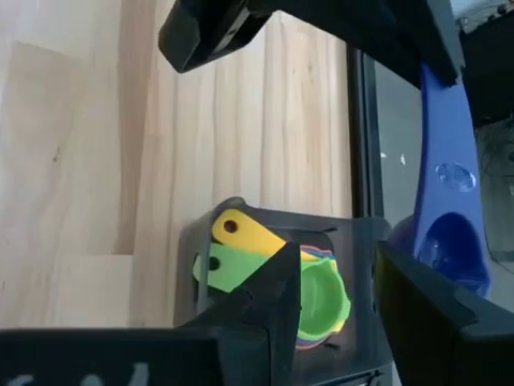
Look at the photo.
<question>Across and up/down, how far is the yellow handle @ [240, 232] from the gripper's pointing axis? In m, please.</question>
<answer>Left 0.062 m; down 0.063 m</answer>
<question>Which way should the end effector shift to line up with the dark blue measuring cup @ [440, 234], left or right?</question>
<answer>Right</answer>
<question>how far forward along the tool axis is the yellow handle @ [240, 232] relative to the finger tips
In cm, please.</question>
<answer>14.1 cm</answer>
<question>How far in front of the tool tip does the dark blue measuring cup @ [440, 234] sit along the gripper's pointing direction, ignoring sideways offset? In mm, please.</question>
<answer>15 mm</answer>
